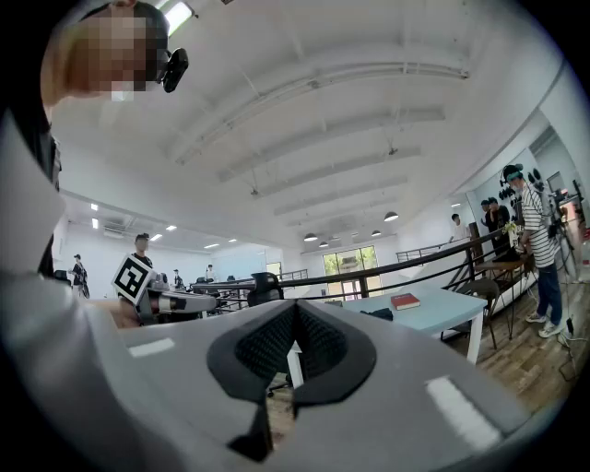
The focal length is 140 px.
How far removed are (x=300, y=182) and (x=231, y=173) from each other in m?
2.022

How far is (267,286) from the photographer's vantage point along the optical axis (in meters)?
1.235

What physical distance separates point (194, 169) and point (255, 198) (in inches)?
83.41

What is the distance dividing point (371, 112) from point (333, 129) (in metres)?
0.869

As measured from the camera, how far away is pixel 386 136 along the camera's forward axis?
271.0cm

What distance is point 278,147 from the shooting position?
112.54 inches

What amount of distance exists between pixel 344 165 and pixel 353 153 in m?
0.482

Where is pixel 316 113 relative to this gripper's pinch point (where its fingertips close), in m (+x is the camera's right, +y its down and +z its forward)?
(0.363, -2.285, 2.038)

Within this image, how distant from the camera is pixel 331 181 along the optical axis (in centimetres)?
440.2

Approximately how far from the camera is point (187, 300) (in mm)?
196

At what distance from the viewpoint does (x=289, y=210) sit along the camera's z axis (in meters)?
5.481

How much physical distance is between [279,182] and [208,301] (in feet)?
14.182

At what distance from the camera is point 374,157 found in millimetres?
3504

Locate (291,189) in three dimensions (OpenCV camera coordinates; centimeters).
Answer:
(-19.8, -142.9, 452.2)

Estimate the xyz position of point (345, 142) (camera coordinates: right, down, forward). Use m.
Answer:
(1.153, -2.183, 2.944)

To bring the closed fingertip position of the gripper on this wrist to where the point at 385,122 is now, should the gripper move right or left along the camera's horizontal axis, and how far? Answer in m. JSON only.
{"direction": "right", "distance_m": 1.836}

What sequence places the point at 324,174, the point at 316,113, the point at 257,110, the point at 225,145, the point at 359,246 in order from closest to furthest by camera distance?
1. the point at 257,110
2. the point at 316,113
3. the point at 225,145
4. the point at 324,174
5. the point at 359,246

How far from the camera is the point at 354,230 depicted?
777.2cm

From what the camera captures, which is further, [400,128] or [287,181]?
[287,181]

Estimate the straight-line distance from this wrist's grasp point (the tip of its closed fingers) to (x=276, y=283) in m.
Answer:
1.360

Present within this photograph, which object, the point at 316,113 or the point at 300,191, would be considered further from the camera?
the point at 300,191

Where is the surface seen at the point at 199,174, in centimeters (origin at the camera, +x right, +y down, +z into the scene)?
(-244.8, -143.6, 290.8)

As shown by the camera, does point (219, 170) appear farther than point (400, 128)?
Yes

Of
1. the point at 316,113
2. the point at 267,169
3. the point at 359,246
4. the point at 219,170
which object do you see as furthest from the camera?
the point at 359,246

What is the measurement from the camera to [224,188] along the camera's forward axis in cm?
371.4

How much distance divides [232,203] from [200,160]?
6.370 feet

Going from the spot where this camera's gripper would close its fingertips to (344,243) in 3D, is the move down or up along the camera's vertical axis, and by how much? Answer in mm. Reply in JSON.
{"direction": "down", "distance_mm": 612}
